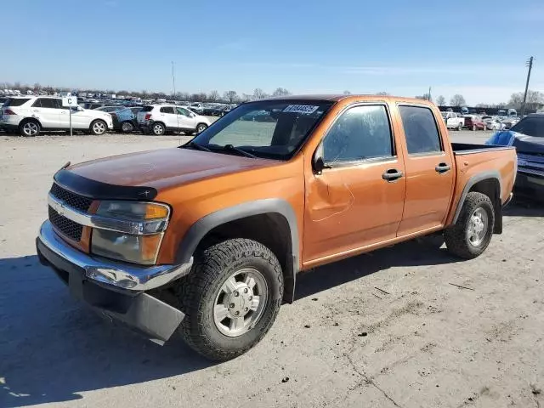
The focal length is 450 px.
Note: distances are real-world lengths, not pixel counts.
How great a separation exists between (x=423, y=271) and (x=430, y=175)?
1186 millimetres

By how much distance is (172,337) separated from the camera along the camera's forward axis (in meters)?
3.53

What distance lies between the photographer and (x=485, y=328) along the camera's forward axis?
378 cm

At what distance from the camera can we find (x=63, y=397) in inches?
110

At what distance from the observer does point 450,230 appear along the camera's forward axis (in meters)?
5.29

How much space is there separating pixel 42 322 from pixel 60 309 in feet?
0.74

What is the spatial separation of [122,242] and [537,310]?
3716 millimetres

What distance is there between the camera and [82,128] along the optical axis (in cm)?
2130

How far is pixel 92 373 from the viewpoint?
3031 millimetres

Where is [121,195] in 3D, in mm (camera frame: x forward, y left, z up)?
(2805, 935, 56)

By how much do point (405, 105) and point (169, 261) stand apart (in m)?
3.01

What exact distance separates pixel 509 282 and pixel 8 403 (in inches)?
183

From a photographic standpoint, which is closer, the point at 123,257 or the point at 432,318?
the point at 123,257

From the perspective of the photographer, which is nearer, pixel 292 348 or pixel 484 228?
pixel 292 348

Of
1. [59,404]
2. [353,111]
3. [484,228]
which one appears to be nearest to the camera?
[59,404]

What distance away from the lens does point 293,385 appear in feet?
9.71

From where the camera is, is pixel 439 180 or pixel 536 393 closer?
pixel 536 393

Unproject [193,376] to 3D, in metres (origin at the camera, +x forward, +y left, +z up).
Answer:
(3.05, 0.53, -1.17)

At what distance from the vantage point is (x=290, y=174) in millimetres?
3391

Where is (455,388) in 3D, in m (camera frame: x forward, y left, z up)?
(2.96, -1.20, -1.21)

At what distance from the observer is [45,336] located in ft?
11.3

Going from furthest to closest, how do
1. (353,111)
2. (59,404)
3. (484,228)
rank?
(484,228), (353,111), (59,404)

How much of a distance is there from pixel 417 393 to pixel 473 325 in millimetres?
1245
